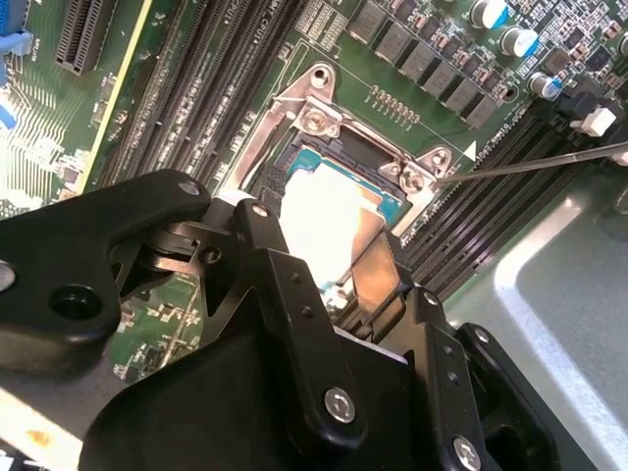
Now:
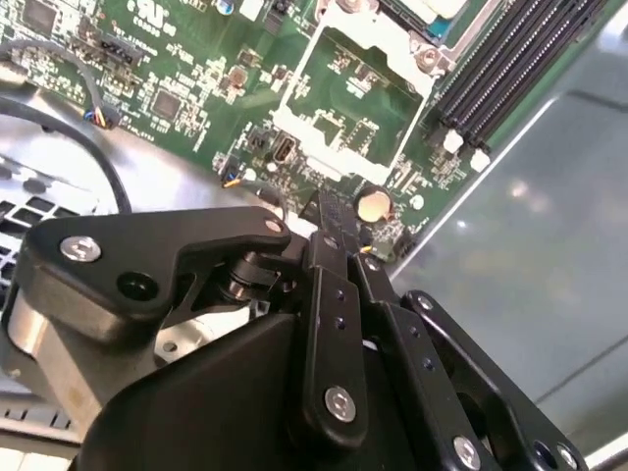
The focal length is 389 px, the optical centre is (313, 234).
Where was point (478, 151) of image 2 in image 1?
hidden
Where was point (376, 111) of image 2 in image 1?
hidden
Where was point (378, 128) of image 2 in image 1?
hidden
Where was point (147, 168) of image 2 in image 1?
hidden
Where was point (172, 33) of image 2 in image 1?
hidden
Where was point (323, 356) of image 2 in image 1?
on the gripper
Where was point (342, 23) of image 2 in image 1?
hidden
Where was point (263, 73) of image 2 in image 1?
[148, 310]
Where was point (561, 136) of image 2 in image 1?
hidden
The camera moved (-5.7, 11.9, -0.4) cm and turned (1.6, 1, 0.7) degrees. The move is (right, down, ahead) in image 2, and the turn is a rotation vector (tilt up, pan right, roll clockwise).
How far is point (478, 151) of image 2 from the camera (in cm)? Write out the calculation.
Match in image 1: hidden, so can't triangulate
Estimated depth ≈ 20.4 cm
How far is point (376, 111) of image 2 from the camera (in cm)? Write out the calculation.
Match in image 1: hidden, so can't triangulate
Estimated depth ≈ 20.0 cm
